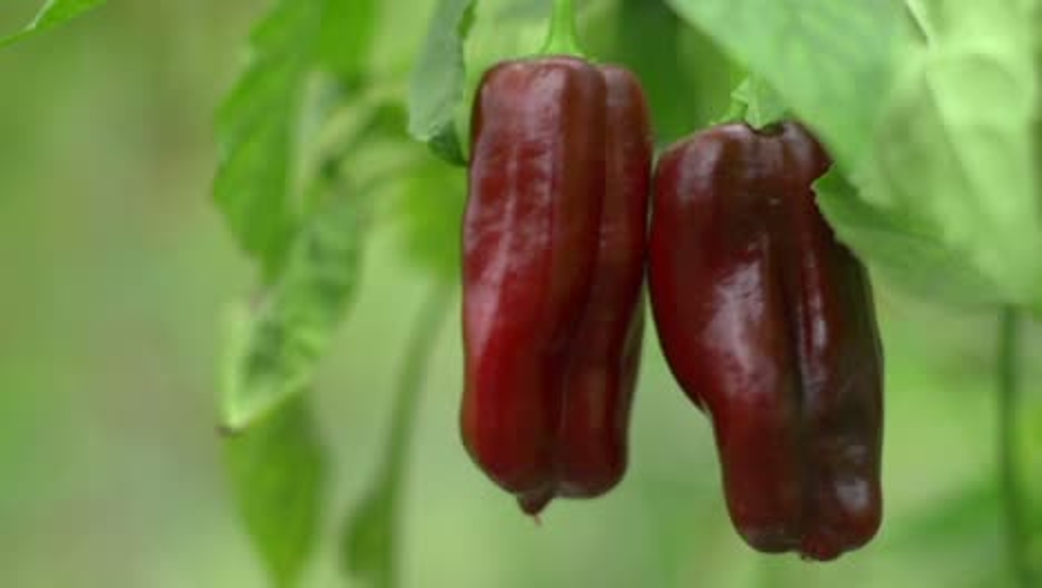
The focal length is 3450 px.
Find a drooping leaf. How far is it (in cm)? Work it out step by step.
Position in the image: (295, 315)
Edges: (232, 428), (357, 194)
Span in the image = √((357 − 232)² + (428 − 194)²) = 265 px
Physical span ≈ 7.3 cm
Distance = focal length × physical span / span in the image = 3450 × 7.3 / 265 = 95.0 cm
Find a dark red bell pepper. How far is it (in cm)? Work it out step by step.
Position in the image: (555, 277)
Edges: (533, 513), (564, 59)
Span in the image = √((564 − 533)² + (513 − 59)²) = 455 px
Physical span ≈ 10.6 cm
Distance = focal length × physical span / span in the image = 3450 × 10.6 / 455 = 80.4 cm
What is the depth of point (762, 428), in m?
0.78
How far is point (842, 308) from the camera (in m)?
0.79
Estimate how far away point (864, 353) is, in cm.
79.1
